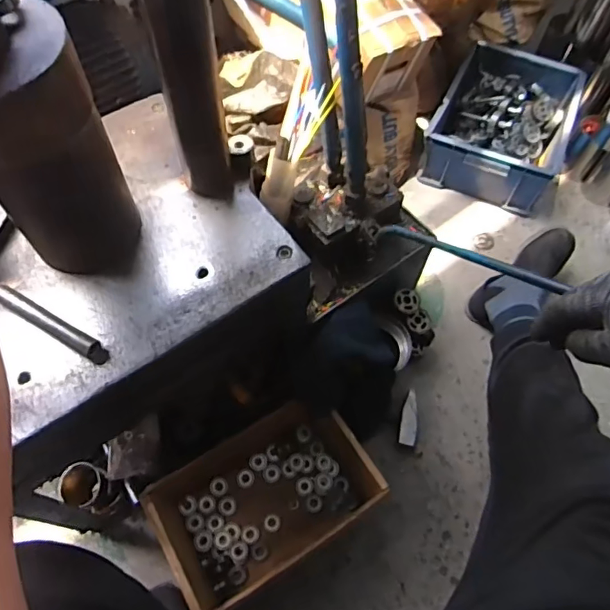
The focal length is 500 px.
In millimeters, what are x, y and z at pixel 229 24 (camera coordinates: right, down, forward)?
(-167, -623, 1093)

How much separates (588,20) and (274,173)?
101.5cm

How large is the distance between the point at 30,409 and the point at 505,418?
24.52 inches

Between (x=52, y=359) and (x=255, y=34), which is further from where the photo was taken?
(x=255, y=34)

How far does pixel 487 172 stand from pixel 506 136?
0.485 feet

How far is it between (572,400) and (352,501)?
0.378 metres

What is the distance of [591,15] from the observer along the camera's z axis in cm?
119.7

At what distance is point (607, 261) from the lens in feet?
3.623

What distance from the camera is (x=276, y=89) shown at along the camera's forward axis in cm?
79.5

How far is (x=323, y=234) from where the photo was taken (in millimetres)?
738

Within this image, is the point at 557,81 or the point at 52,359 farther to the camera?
the point at 557,81

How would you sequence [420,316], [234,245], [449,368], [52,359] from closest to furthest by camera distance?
1. [52,359]
2. [234,245]
3. [420,316]
4. [449,368]

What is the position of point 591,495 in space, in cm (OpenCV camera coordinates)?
(33.5, 22.3, 59.3)

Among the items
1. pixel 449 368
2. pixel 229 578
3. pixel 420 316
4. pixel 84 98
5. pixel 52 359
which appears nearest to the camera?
pixel 84 98

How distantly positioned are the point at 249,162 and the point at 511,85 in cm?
84.0

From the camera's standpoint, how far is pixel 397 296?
89.4cm

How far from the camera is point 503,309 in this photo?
38.42 inches

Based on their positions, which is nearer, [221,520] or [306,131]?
[306,131]

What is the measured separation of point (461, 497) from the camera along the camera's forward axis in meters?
0.886

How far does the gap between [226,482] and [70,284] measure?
0.457m

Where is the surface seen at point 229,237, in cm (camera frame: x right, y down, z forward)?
(-9.6, -8.6, 62.6)

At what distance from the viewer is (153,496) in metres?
0.698

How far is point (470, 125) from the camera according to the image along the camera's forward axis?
1220 mm
